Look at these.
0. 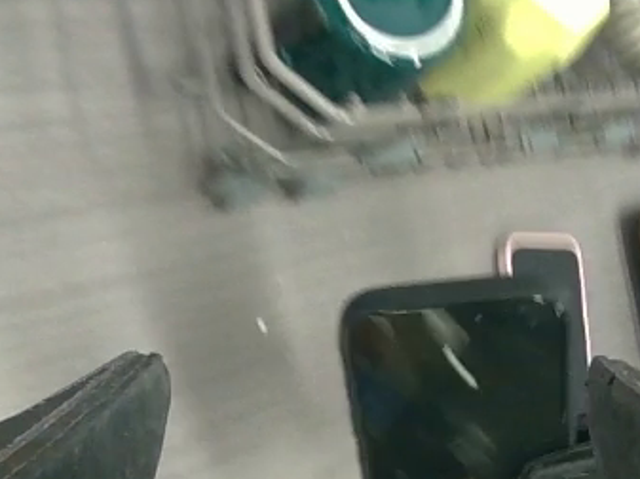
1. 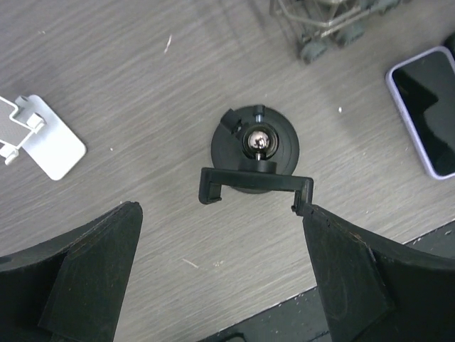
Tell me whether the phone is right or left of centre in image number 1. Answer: right
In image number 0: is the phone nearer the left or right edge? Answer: right
